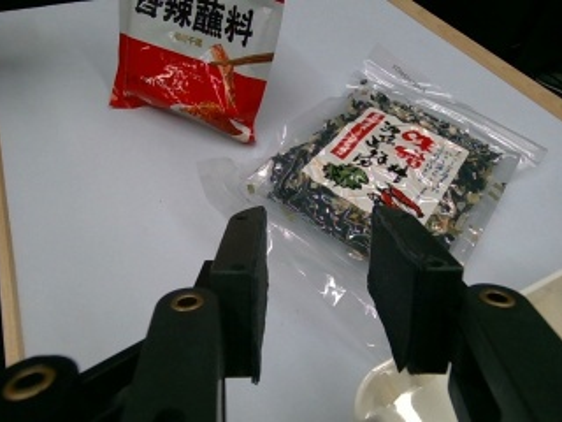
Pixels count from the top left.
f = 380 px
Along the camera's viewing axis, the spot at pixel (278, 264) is 26.5 cm out.
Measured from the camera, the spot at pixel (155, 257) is 26.4 cm away.
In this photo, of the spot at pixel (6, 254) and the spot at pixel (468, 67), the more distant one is the spot at pixel (468, 67).
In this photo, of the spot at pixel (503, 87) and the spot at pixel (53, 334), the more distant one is the spot at pixel (503, 87).
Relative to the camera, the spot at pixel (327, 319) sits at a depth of 24.2 cm.
